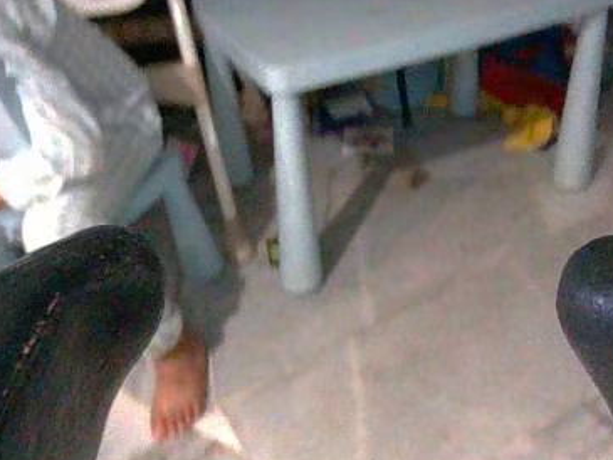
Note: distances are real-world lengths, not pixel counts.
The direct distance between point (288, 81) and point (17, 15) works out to 38.2 centimetres.
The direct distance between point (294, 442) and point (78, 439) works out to 95.1 centimetres.
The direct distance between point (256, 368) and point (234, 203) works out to 39.9 centimetres.
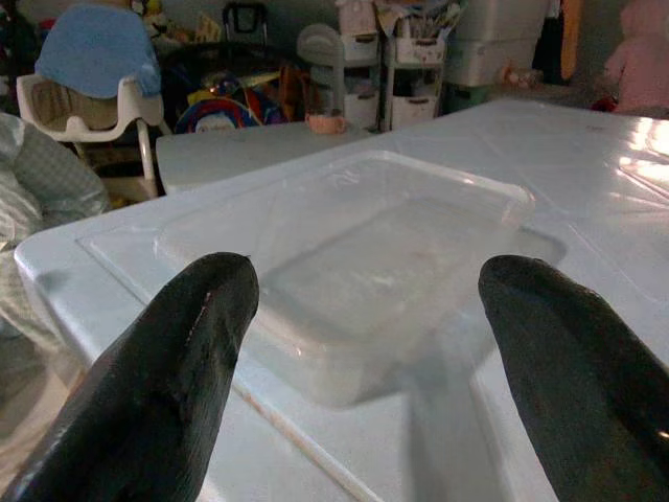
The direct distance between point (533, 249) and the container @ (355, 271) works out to 12.8 centimetres.
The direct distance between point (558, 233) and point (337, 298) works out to 18.6 centimetres.
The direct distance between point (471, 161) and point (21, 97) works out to 142.5 centimetres.
